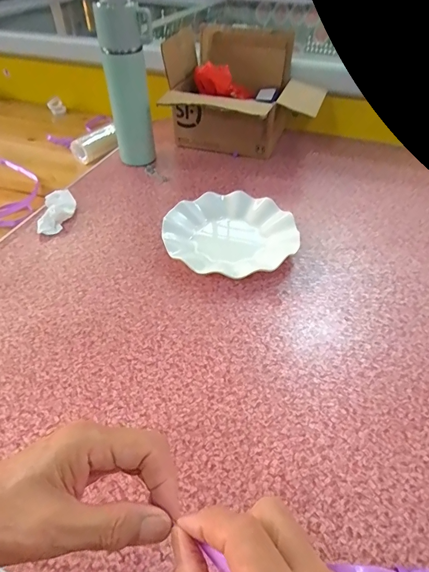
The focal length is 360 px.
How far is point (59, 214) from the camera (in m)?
0.544
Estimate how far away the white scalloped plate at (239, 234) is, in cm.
51.5
